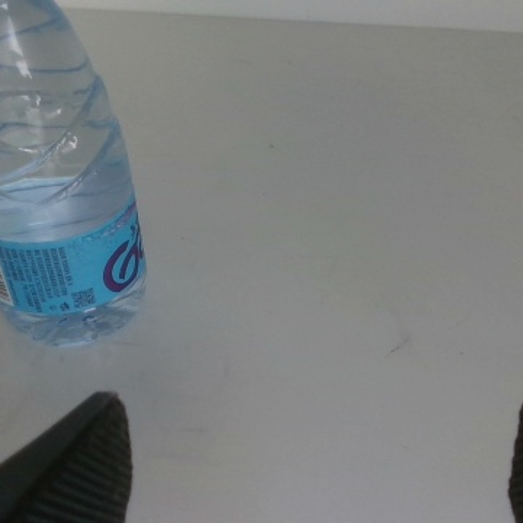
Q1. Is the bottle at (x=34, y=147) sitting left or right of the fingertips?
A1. left

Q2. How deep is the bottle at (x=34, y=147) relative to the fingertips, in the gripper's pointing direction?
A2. 4.8 inches

